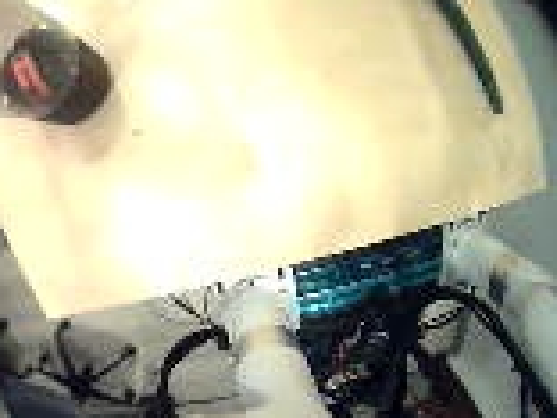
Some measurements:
Q1. Check whether the distance from the camera to the desk at (x=283, y=105) is below 800 mm.
A1. yes

Q2. Point (x=176, y=273) is how far from the camera? Reply in plain English.
A2. About 373 mm.

Q3. In terms of distance to the camera, which is greater: point (x=340, y=287) or point (x=8, y=330)? Reply in plain English.
A3. The farther one is point (x=8, y=330).

Q4. Which is further into the scene, point (x=116, y=41) or point (x=55, y=376)? Reply in plain English.
A4. Point (x=55, y=376) sits farther back.

